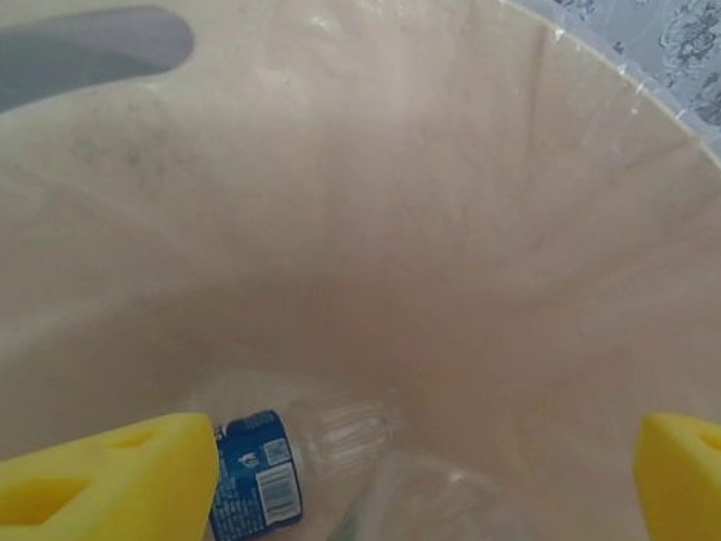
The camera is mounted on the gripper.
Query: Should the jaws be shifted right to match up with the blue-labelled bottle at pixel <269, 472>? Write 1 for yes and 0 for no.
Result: 0
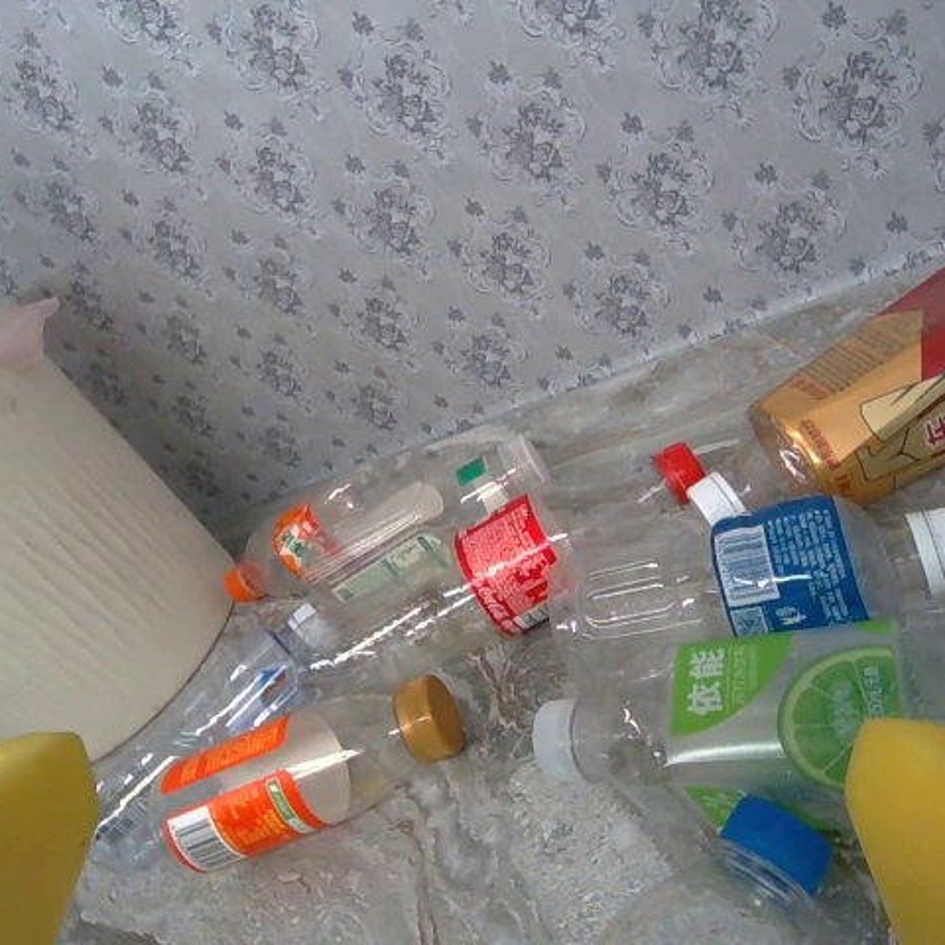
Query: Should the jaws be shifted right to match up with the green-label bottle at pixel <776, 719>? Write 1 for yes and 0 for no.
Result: 1
